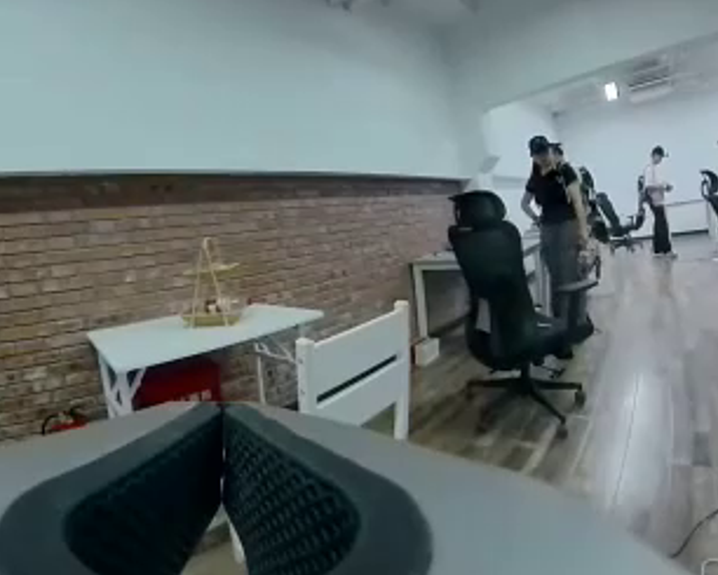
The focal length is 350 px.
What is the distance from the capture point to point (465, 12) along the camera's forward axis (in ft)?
10.452

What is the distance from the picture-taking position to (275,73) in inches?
70.64

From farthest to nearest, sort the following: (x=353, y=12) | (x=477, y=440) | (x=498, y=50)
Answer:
(x=498, y=50) > (x=353, y=12) > (x=477, y=440)

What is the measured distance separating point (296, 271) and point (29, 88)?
1664mm

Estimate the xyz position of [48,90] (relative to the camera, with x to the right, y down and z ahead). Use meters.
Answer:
(-1.168, -0.775, 0.893)

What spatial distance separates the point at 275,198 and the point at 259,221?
0.616ft

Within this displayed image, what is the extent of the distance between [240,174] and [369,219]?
1090 millimetres

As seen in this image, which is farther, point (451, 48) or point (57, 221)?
point (451, 48)

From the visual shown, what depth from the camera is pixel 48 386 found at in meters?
1.072

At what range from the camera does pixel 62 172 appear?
99.6 cm

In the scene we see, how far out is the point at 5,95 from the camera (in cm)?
76.5

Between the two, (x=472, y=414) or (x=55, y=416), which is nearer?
(x=55, y=416)

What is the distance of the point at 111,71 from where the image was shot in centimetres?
108.9

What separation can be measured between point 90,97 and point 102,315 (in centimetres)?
96.1

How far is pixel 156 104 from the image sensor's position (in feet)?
4.148

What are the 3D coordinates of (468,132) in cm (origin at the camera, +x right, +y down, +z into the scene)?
(119.5, -153.5, 363.4)

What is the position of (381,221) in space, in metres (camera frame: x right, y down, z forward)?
(0.175, -0.480, 2.708)

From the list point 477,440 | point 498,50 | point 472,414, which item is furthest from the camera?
point 498,50

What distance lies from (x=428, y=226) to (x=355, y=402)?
2.597m

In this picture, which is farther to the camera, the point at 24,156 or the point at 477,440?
the point at 477,440

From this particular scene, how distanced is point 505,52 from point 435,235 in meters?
1.949

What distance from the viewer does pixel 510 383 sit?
2074 millimetres

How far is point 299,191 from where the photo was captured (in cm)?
209.1
